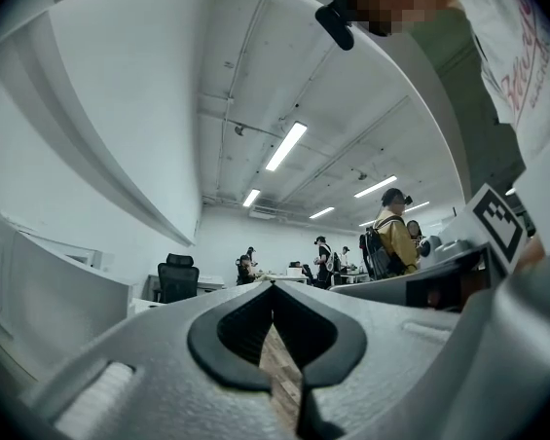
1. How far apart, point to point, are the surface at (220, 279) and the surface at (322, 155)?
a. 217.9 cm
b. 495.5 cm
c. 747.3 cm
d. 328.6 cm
d
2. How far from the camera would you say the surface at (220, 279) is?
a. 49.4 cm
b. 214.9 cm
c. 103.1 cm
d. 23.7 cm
b
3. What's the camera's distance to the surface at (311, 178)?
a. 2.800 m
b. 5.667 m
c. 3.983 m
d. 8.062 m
c
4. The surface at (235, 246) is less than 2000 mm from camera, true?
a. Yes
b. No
b
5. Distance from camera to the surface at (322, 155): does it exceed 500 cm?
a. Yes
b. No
b
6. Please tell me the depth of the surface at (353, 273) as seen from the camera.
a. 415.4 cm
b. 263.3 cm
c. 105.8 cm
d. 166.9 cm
a
